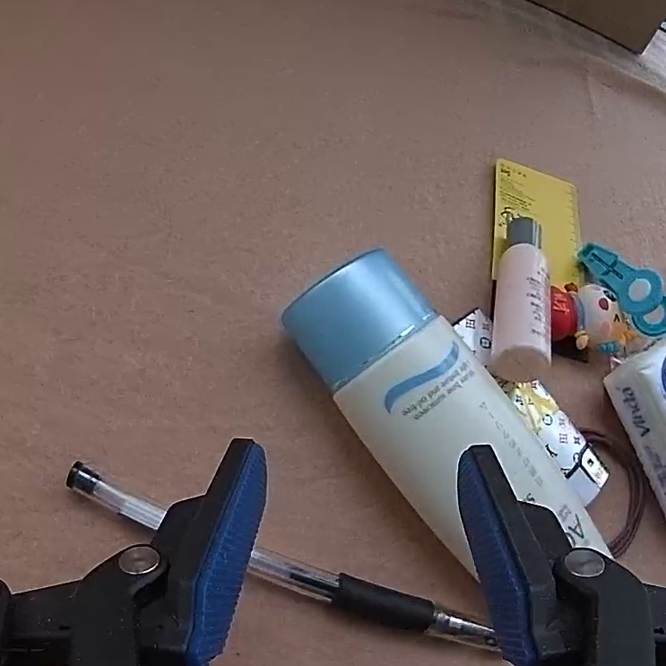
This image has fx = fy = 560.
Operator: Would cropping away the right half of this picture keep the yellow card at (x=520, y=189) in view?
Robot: no
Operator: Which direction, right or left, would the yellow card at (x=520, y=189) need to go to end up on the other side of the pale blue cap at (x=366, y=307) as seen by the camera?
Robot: left
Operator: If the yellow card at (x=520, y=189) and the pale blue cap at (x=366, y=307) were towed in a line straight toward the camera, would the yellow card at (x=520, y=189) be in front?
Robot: no
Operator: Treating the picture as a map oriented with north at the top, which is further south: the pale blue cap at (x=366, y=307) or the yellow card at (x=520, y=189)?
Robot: the pale blue cap
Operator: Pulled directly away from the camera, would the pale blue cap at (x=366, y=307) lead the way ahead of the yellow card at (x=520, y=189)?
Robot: no
